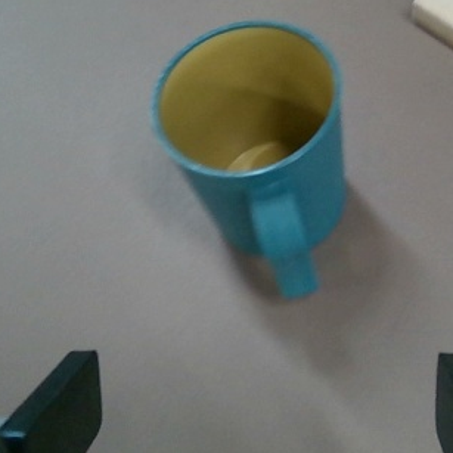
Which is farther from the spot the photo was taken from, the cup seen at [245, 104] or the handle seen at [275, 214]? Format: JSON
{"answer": "cup"}
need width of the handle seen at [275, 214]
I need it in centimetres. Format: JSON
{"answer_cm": 1.8}
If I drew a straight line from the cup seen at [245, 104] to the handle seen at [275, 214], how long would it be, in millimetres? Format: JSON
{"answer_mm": 98}
